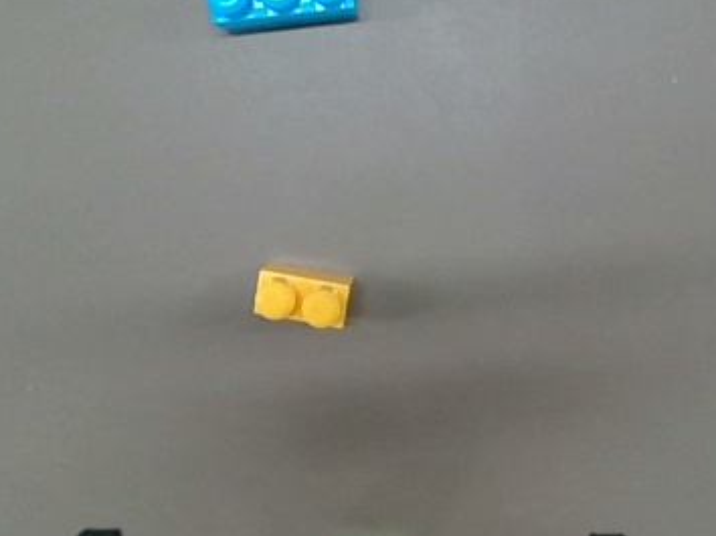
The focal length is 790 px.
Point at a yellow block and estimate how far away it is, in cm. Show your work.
Location: (292, 294)
Edge pixels: (258, 289), (346, 302)
Span in pixels = sqrt((346 - 258)^2 + (302 - 289)^2) = 89 px
True span: about 6.0 cm
Distance = focal length * true span / span in pixels = 790 * 6.0 / 89 = 53.3 cm
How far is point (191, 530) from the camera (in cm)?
60.0
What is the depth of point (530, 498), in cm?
59.8
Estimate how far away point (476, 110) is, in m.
0.56
